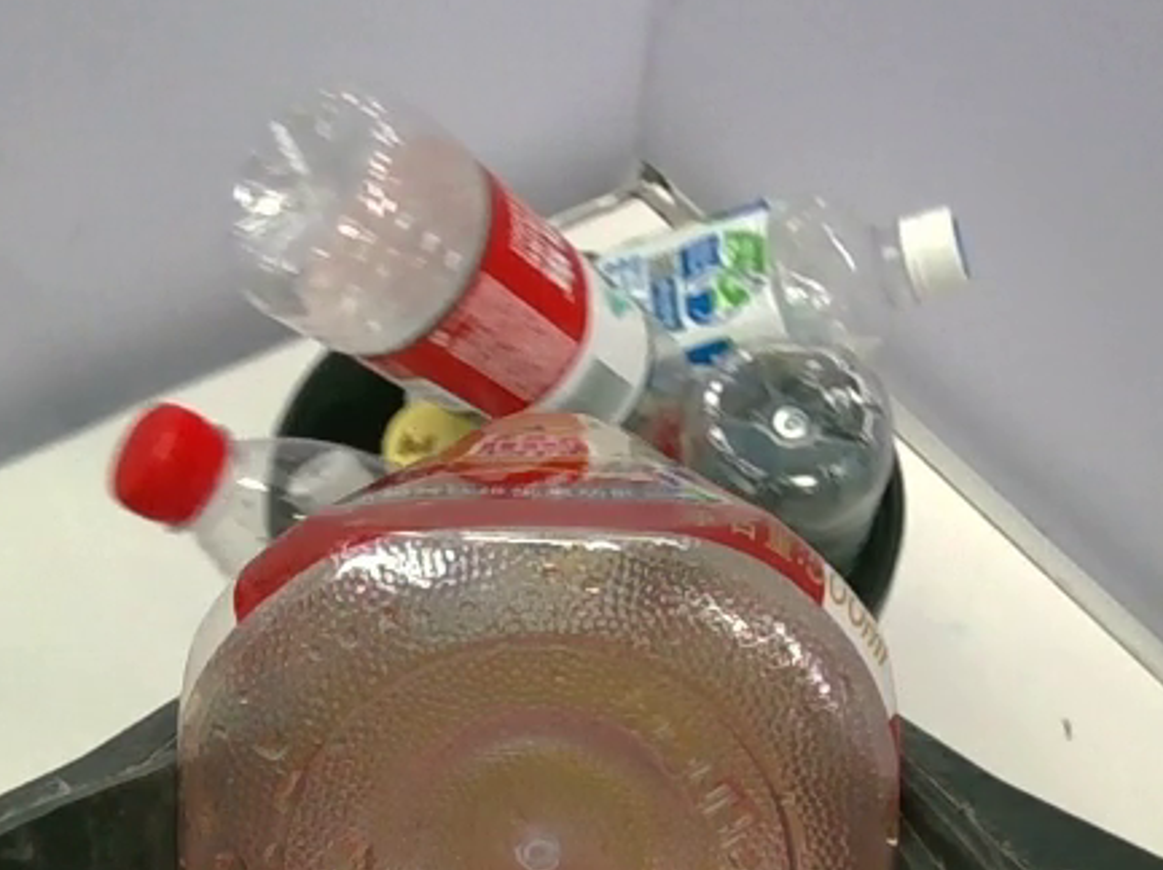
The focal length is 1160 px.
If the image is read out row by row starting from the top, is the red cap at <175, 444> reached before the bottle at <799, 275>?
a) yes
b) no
b) no
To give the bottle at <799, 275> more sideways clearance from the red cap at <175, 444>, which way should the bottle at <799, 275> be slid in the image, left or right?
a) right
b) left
a) right
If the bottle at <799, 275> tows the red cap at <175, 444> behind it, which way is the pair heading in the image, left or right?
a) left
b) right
b) right
